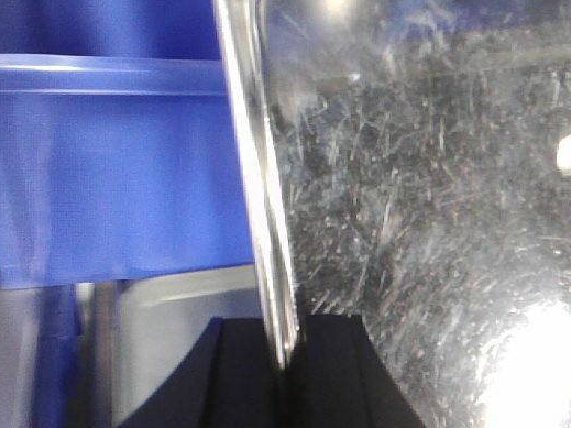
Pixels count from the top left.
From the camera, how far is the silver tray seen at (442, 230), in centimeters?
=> 14.9 centimeters
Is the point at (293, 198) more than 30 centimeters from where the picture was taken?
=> no
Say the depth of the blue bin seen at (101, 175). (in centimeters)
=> 33.2 centimeters
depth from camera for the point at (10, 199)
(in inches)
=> 12.7 inches
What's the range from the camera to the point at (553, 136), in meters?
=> 0.163 meters
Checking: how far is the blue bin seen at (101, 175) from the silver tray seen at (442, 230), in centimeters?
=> 24.2 centimeters
